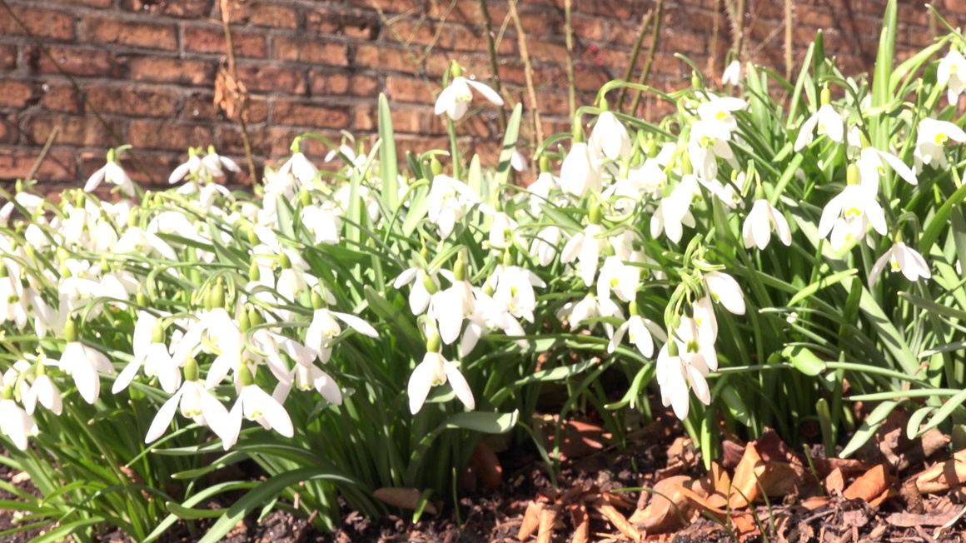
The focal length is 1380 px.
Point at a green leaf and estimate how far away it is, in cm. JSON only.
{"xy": [483, 421], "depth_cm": 63.5}
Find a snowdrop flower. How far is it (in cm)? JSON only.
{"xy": [192, 408], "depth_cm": 53.5}
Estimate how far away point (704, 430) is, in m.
0.661
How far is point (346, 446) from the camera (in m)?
0.684
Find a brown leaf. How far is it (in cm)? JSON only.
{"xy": [403, 498], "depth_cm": 68.4}
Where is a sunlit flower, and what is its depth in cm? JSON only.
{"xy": [435, 378], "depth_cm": 56.9}
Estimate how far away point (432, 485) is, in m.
0.705
